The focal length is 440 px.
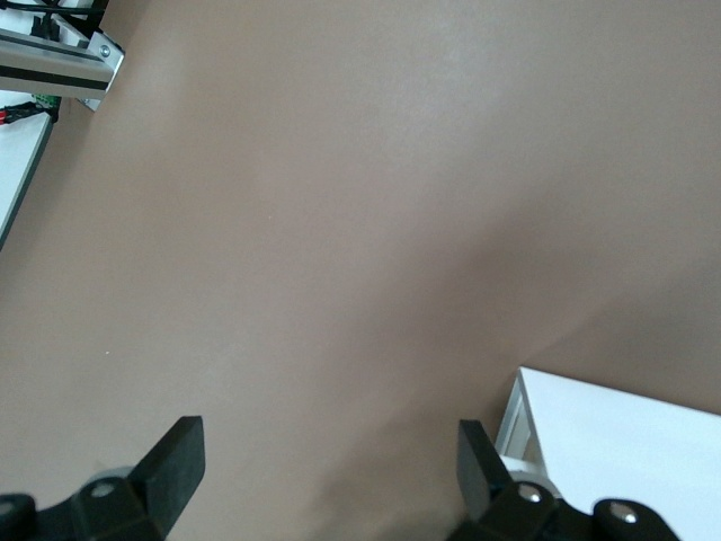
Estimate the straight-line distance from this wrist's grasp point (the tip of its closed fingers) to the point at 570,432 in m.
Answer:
0.301

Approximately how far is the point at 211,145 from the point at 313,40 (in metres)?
0.161

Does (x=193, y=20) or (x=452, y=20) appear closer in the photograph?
(x=452, y=20)

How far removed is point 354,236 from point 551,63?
0.839 feet

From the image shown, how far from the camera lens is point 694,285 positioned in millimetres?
435

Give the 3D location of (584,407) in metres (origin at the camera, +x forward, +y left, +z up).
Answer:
(0.427, -0.218, -0.133)

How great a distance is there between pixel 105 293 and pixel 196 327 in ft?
0.446

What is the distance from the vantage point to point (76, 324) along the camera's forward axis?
60.6 centimetres

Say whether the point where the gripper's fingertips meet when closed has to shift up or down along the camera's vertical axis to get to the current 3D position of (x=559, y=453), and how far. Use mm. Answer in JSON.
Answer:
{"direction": "down", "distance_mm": 86}

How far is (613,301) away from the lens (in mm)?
455

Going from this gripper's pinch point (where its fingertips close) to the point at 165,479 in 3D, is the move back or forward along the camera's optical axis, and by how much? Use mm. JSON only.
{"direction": "back", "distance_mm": 43}

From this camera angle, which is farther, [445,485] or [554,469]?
[445,485]

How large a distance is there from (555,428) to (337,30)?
42.7cm

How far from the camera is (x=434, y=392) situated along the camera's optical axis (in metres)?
0.529

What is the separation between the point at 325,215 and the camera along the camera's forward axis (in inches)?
19.25

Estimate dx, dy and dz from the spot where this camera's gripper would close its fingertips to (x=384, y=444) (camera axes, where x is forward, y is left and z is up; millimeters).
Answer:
(403, -39, -165)

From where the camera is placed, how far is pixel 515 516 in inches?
3.81

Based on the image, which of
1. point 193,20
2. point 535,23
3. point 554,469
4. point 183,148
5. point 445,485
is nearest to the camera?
point 554,469

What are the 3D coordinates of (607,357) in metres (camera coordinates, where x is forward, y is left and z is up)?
(0.475, -0.268, -0.094)

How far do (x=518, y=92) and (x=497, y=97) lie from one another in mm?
20

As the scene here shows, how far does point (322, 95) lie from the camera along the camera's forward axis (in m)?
0.450

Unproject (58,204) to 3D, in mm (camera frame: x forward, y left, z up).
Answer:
(552, 390, 86)

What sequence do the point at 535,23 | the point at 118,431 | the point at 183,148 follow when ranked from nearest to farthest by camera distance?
the point at 535,23, the point at 183,148, the point at 118,431

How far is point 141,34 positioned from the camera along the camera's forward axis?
467mm

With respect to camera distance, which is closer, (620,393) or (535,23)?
(535,23)

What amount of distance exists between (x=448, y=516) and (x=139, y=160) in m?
0.602

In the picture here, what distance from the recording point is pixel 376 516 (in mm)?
606
